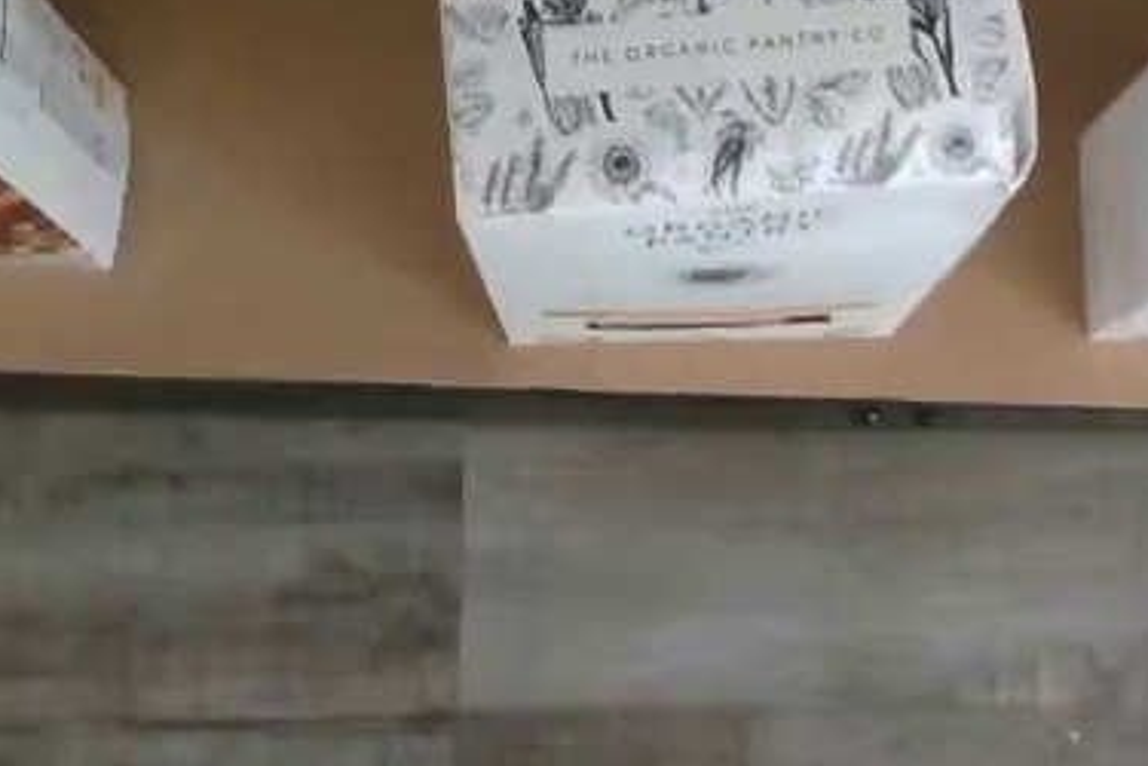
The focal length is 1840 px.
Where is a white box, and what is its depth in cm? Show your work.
Pixel: (733, 130)
Opposite edges: (456, 139), (1037, 124)
Span in the image = √((1037 - 456)² + (139 - 124)²) = 581 px
Physical span ≈ 12.3 cm
Depth = focal length × physical span / span in the image = 1840 × 12.3 / 581 = 39.0 cm
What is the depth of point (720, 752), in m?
0.62
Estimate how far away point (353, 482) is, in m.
0.63
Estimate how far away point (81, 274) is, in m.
0.57
